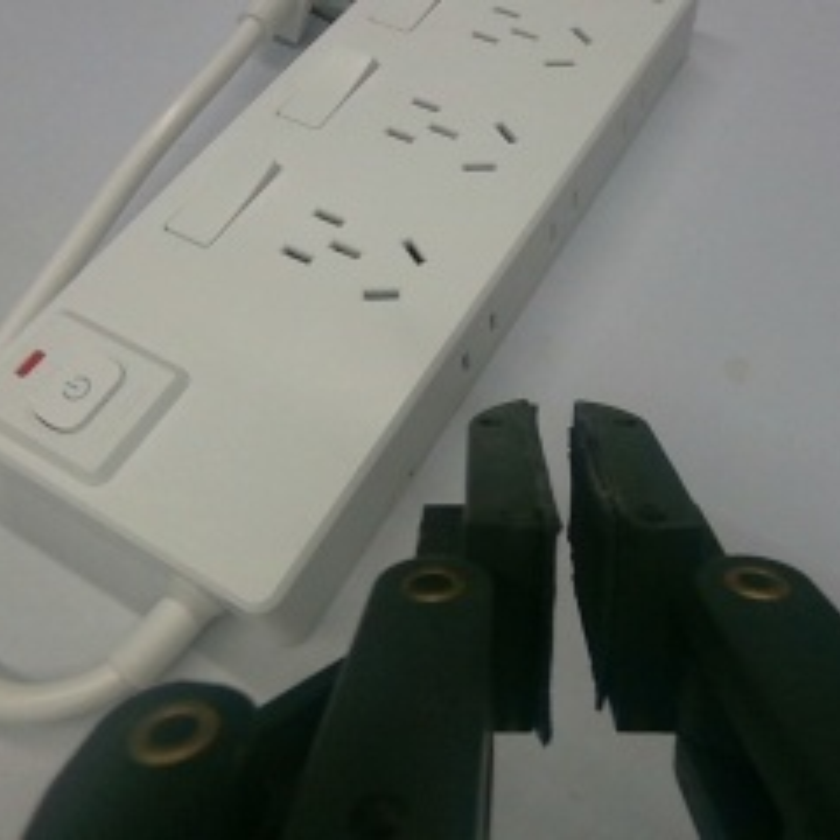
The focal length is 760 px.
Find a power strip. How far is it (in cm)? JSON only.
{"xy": [225, 390], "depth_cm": 15.5}
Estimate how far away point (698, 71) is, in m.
0.237
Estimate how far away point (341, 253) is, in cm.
17.6
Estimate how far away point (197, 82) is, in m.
0.204
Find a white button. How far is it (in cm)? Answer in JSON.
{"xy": [82, 376], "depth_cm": 15.6}
